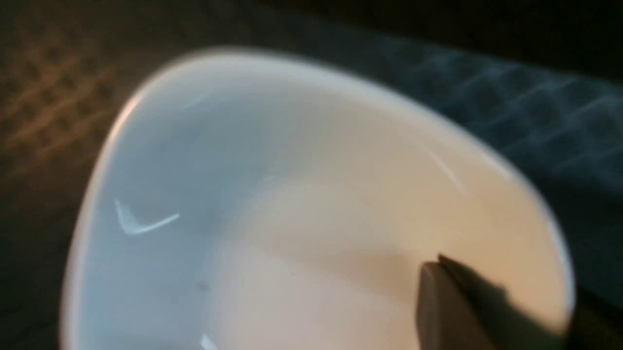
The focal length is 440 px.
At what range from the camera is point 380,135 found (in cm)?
12.0

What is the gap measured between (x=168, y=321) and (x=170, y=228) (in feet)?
0.10

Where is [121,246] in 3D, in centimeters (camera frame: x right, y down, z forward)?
(-6.3, 2.0, 14.0)

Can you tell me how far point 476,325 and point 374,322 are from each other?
0.156 ft

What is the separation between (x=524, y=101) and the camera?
0.13 metres

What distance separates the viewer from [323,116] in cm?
12.1

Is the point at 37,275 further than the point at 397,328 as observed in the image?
Yes

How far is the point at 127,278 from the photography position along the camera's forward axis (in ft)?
0.46

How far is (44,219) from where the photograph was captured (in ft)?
0.59

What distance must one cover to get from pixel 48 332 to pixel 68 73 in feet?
0.35

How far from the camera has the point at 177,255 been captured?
0.458 ft

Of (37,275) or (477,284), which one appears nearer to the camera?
(477,284)

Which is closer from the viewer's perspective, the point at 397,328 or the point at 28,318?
the point at 397,328

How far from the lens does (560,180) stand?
0.13 m

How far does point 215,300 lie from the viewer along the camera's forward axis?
0.14 metres

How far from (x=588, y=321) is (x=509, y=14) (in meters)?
0.09

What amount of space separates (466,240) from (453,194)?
0.041 feet

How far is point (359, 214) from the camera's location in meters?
0.13

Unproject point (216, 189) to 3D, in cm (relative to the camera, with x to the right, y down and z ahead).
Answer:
(-3.2, 0.2, 13.7)

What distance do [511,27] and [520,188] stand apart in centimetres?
4.8

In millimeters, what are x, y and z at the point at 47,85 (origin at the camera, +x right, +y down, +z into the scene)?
(-107, -38, 174)
